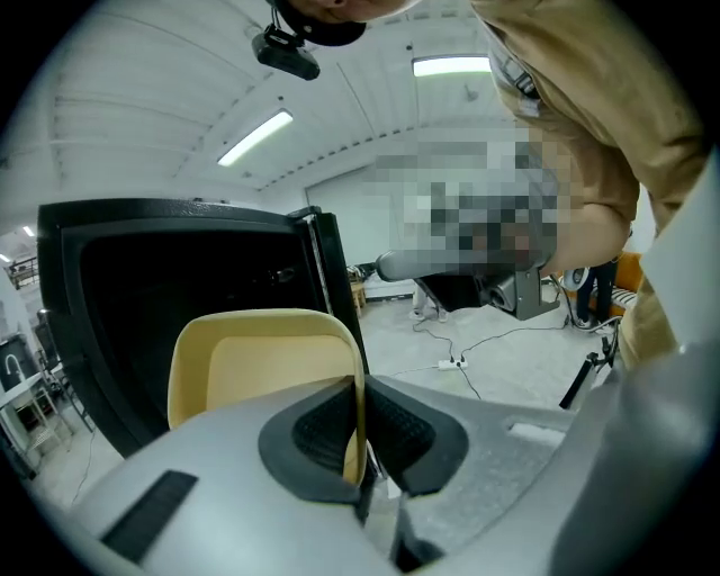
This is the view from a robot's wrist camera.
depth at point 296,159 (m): 2.48
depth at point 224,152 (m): 1.30
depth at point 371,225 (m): 3.07
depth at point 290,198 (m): 3.08
